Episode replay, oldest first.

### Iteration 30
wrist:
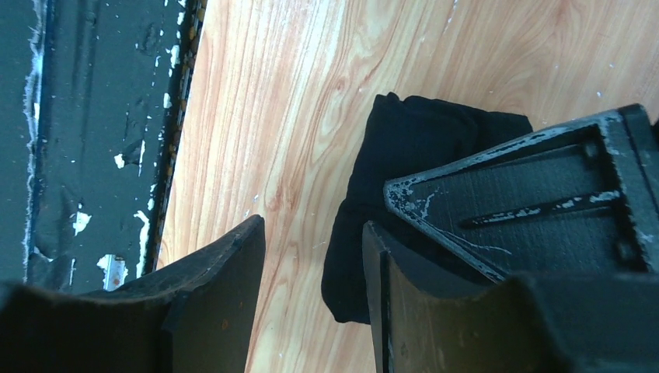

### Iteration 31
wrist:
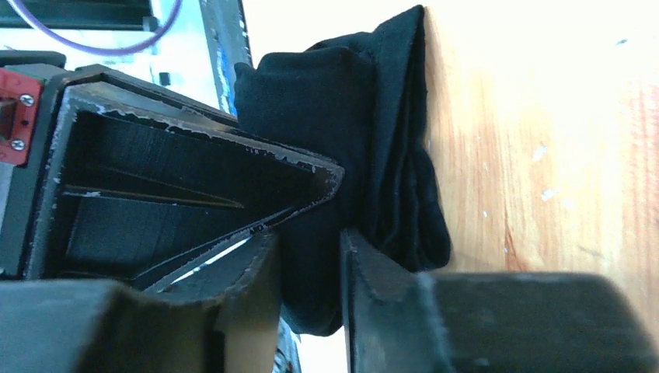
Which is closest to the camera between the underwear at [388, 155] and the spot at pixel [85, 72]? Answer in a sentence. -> Pretty sure it's the spot at pixel [85, 72].
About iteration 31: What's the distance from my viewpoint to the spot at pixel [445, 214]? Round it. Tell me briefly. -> Looks like 12 centimetres.
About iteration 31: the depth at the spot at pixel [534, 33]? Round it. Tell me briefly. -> Somewhere near 8 centimetres.
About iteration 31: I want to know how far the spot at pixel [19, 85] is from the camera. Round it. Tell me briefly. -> About 7 centimetres from the camera.
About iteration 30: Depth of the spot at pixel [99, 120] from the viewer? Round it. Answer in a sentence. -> Its depth is about 17 centimetres.
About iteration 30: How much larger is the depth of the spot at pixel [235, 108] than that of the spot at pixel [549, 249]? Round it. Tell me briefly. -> Looks like 7 centimetres.
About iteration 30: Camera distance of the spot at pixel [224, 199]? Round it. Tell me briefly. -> Around 19 centimetres.
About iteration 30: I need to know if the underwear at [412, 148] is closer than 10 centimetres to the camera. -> No
